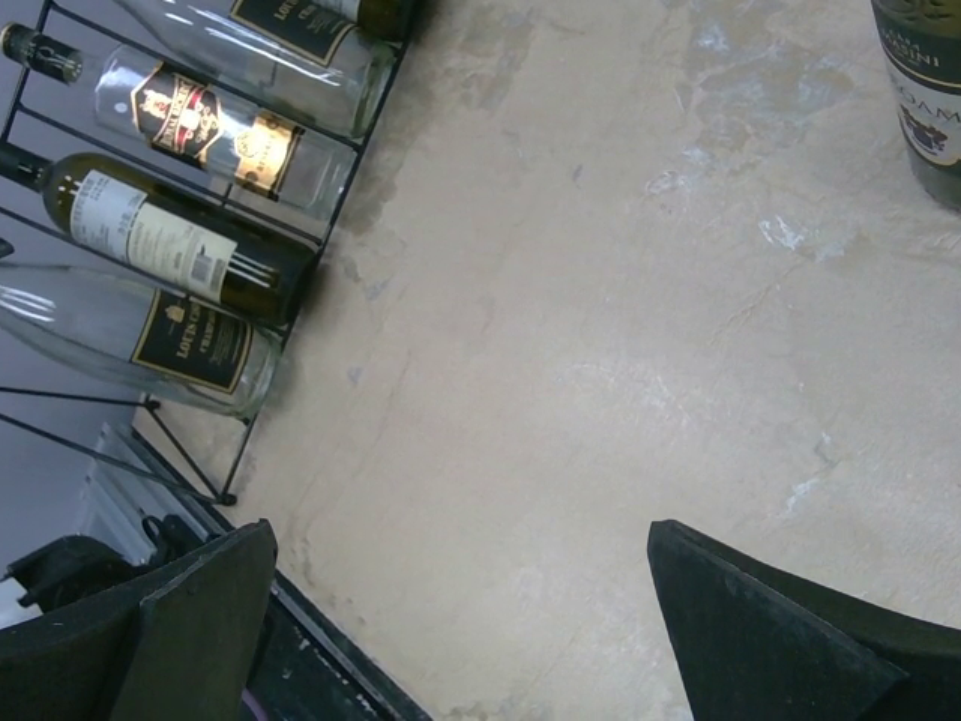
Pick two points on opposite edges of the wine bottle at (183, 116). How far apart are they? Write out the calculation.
Real size: about 28.1 cm
Edges: (0, 34), (343, 188)
Size in pixels = sqrt((343 - 0)^2 + (188 - 34)^2) = 376 px
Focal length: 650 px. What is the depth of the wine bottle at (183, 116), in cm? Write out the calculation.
Depth = focal length * real size / size in pixels = 650 * 28.1 / 376 = 48.6 cm
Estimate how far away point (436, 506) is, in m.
0.456
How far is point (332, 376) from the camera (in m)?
0.545
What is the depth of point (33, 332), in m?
0.495
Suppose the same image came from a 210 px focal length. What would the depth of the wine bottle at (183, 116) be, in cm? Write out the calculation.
Depth = focal length * real size / size in pixels = 210 * 28.1 / 376 = 15.7 cm
